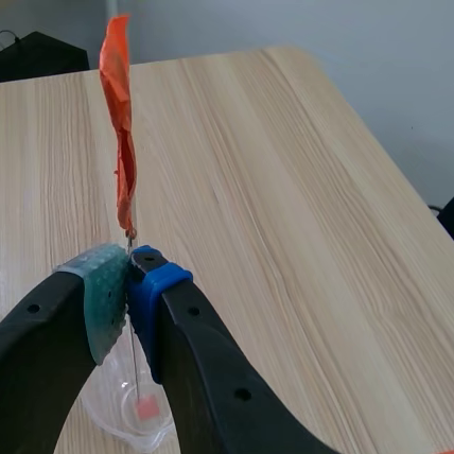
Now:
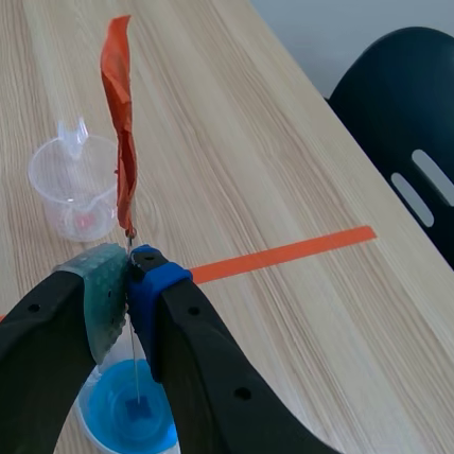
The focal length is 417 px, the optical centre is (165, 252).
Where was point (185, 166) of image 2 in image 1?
[268, 323]
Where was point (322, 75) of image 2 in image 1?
[418, 154]
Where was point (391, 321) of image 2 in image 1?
out of view
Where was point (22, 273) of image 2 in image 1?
out of view
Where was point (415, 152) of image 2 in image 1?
out of view
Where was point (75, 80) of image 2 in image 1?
[140, 199]
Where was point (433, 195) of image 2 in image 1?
out of view
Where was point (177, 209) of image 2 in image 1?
hidden
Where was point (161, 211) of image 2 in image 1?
hidden
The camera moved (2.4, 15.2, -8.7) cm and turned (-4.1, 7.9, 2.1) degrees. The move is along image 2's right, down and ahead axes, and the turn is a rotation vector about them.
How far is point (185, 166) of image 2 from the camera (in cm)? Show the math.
In image 1: (268, 323)
Lens distortion: small
Corrected for the turn = (268, 323) rotated by (4.1, -7.9, -2.1) degrees = (210, 289)
Parallax in y = 289 - 166 = 123 px
Pixels from centre = 289 - 252 = 37 px
Depth = (focal length * move down - pixels from centre * move ahead) / parallax = (417 * 15.2 - 37 * (-8.7)) / 123 = (6338.4 - (-321.9)) / 123 = 6660.3 / 123 = 54.1 cm
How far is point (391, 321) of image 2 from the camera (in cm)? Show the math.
In image 1: out of view, so can't triangulate
Depth ~ 44.1 cm
